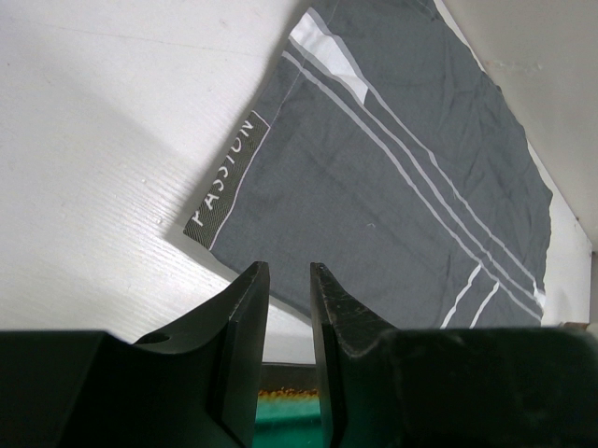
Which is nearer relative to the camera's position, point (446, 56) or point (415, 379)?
point (415, 379)

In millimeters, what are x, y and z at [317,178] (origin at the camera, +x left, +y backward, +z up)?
(-12, -294, 41)

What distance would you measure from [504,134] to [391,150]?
24.1cm

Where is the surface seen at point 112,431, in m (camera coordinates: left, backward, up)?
(0.019, -0.036, -0.020)

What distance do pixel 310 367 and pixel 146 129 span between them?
192 mm

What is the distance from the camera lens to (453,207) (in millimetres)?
420

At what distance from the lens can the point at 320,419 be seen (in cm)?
26.7

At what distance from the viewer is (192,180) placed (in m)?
0.231

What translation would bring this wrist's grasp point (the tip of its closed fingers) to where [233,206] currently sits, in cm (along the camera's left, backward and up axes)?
(3.9, -9.1, 3.1)

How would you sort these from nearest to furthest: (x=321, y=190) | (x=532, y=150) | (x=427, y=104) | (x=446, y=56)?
1. (x=321, y=190)
2. (x=427, y=104)
3. (x=446, y=56)
4. (x=532, y=150)

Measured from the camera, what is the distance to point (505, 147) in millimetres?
501

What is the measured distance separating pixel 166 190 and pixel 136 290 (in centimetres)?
6.1

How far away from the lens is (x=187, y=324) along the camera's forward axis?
0.274 feet

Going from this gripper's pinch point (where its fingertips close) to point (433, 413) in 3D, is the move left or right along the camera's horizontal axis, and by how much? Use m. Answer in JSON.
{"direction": "right", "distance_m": 0.017}

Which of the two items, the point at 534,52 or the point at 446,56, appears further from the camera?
the point at 534,52

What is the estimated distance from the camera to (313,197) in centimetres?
29.0

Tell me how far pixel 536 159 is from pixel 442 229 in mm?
368

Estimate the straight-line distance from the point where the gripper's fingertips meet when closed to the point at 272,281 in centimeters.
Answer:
10.8

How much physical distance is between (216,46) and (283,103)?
61 millimetres

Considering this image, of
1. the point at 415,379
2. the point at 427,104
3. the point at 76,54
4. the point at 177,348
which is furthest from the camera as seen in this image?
the point at 427,104

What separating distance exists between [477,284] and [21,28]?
468 millimetres

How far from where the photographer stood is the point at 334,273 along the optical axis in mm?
295

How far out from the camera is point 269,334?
0.256 metres

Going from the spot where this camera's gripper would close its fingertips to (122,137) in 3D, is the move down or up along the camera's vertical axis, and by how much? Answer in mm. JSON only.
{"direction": "up", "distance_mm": 69}

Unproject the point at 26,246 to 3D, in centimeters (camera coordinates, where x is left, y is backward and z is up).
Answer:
(13.3, -17.5, -0.9)

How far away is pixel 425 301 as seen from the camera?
1.207ft

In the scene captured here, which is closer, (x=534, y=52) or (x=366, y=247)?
(x=366, y=247)
